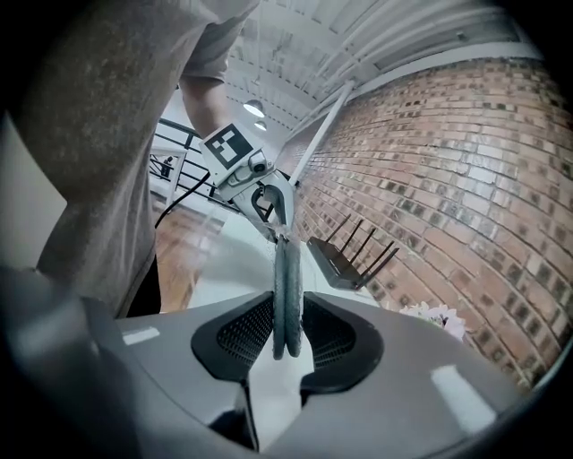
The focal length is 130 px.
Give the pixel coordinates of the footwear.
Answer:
(287, 296)

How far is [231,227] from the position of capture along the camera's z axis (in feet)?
1.328

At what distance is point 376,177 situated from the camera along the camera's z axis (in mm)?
672

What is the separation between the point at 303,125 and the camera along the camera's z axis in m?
3.229

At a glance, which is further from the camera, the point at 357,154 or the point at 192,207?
the point at 192,207

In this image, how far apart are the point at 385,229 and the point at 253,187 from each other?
592mm

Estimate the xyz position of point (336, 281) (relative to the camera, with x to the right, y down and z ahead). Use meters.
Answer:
(0.147, 0.172, 0.388)

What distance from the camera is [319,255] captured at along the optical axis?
0.489 m

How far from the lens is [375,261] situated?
46.1 cm

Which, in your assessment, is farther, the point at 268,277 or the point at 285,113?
the point at 285,113

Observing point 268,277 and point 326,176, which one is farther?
point 326,176

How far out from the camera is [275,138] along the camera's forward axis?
14.013 feet

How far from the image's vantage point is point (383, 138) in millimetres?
690

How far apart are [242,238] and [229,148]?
10.55 inches

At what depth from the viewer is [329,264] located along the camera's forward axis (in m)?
0.429

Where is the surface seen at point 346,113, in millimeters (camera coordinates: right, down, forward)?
(706, -1388, 1307)

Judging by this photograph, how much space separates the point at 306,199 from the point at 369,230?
2.818 feet

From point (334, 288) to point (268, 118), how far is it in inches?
208.74
